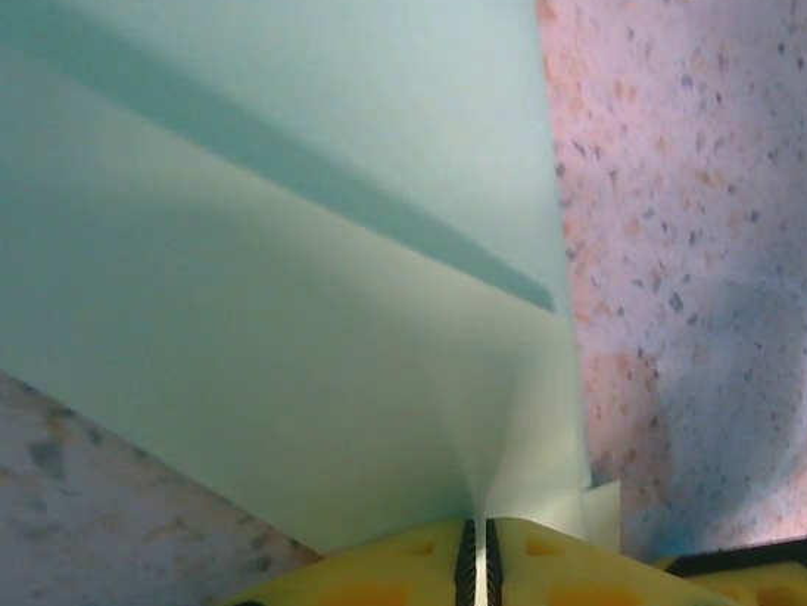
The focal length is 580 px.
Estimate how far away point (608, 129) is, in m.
0.089
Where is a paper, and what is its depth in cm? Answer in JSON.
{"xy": [351, 388], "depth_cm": 7.4}
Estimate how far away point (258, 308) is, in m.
0.064
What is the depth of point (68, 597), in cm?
6.1
